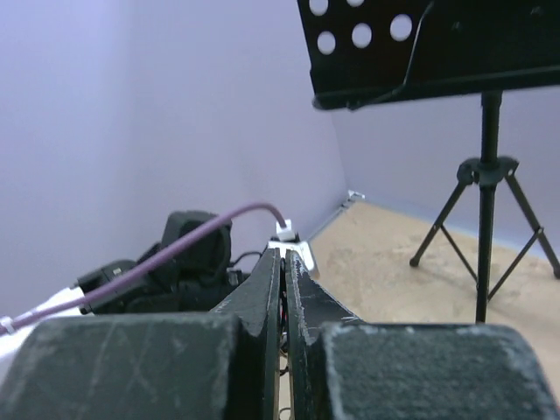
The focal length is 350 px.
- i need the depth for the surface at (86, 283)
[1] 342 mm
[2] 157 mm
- 1
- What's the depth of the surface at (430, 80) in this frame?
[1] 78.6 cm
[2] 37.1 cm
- 2
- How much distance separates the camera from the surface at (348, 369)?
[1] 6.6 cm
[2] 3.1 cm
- 2
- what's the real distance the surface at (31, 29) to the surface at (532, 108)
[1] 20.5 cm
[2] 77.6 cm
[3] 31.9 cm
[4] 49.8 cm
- 2
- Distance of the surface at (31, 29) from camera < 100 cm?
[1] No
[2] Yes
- 2
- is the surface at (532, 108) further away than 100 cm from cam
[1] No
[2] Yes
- 1
